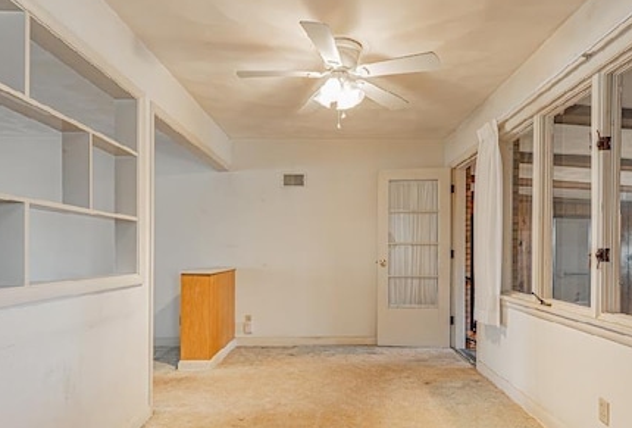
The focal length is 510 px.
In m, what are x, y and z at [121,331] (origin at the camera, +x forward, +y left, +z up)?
(2.94, 1.10, -0.67)

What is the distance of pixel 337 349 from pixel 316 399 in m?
1.90

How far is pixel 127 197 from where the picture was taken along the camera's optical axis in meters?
3.24

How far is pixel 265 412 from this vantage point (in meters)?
3.38

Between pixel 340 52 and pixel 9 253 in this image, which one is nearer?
pixel 9 253

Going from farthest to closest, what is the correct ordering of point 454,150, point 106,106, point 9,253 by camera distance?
1. point 454,150
2. point 106,106
3. point 9,253

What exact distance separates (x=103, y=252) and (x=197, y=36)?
345 centimetres

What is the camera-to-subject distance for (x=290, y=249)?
19.5ft

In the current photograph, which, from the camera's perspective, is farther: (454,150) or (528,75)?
(454,150)

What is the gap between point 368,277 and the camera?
5886mm

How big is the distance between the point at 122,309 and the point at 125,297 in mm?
77

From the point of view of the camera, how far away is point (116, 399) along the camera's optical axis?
2.86 metres

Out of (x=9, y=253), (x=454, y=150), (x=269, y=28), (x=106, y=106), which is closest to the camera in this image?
(x=9, y=253)

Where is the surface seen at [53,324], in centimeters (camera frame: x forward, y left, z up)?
(228, 114, -48)

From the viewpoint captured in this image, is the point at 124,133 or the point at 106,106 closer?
the point at 124,133

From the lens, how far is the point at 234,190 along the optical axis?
19.7 feet

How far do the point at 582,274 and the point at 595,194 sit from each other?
54 centimetres

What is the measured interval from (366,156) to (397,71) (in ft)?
9.59

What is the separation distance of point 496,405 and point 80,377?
2.65 m

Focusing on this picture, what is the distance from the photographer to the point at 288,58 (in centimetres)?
348

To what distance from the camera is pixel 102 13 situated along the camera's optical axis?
109 inches

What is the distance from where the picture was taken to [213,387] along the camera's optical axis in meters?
4.04

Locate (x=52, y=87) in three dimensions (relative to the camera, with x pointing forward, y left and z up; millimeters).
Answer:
(4015, 1949, 927)
